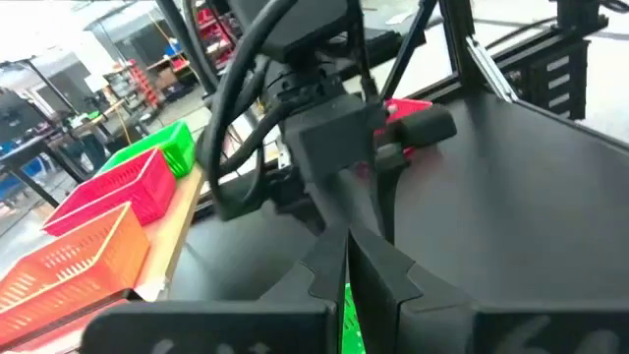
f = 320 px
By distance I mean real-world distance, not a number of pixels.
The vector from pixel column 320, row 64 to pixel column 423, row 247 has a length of twenty-eight centimetres.
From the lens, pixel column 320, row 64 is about twenty-two centimetres away.
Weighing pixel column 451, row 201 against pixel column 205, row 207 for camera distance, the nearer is pixel column 451, row 201.
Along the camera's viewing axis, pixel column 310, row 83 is twenty-two centimetres out.
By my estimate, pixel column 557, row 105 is sixty-nine centimetres from the camera.
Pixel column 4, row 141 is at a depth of three hundred twelve centimetres.
